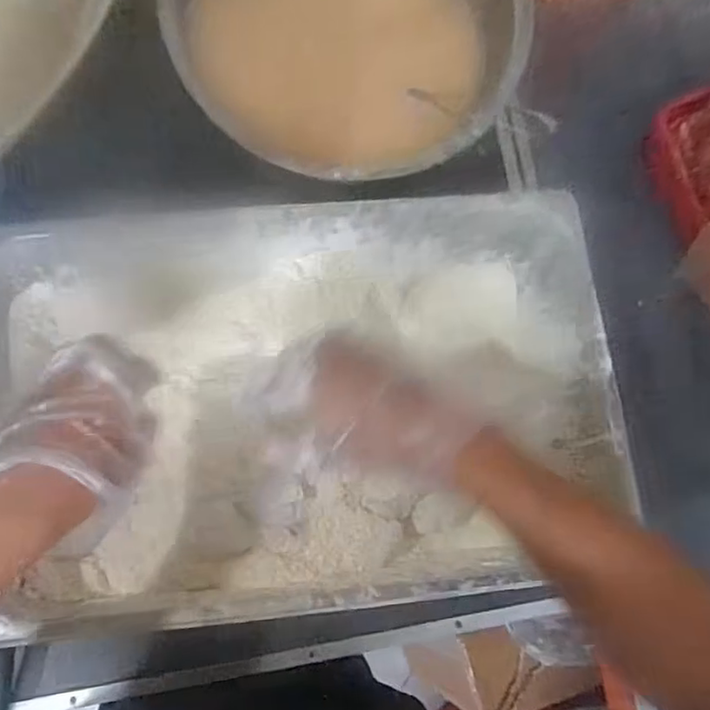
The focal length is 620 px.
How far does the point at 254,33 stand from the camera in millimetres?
637

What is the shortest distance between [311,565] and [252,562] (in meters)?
0.05

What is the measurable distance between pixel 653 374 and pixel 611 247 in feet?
0.52

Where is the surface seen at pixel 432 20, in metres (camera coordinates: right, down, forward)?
(0.065, -0.312, 0.663)

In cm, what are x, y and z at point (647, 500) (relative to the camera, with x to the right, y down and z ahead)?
(34.6, 18.6, 79.9)

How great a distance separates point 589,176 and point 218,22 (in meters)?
0.45

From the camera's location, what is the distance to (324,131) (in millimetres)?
653

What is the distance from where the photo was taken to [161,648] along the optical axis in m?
0.55

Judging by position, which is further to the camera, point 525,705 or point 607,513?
point 525,705

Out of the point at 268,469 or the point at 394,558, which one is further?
the point at 394,558

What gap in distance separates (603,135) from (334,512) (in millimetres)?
541

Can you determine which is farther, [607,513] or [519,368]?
[519,368]

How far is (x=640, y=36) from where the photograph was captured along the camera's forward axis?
80.1 centimetres

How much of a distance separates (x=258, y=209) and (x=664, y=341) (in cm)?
49.8

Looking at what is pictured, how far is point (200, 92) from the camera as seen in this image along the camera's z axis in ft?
2.04

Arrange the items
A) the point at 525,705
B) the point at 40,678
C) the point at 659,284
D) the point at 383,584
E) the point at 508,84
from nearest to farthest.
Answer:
the point at 383,584 → the point at 40,678 → the point at 508,84 → the point at 659,284 → the point at 525,705

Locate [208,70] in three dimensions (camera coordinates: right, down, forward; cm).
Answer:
(-14.7, -26.6, 62.5)

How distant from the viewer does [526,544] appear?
1.180ft

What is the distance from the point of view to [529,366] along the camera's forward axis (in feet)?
2.08

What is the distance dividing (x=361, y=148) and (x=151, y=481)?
38.3 cm

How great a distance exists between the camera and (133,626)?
494mm

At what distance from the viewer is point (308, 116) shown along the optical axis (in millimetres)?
652

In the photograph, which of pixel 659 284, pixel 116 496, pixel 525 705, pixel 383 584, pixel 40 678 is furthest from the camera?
pixel 525 705
